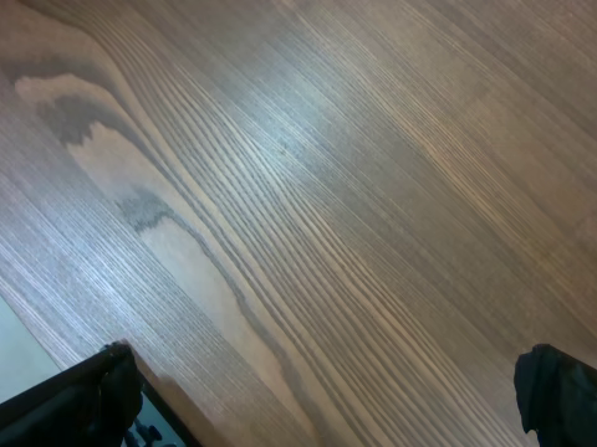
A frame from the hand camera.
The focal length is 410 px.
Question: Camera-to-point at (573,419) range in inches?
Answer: 2.9 inches

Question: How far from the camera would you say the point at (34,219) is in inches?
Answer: 17.4 inches

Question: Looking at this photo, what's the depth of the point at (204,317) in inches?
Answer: 16.1 inches

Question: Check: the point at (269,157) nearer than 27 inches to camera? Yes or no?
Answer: yes

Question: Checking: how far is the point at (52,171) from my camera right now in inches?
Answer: 17.5 inches

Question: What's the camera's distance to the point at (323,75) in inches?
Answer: 16.9 inches

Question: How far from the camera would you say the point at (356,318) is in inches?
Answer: 15.5 inches

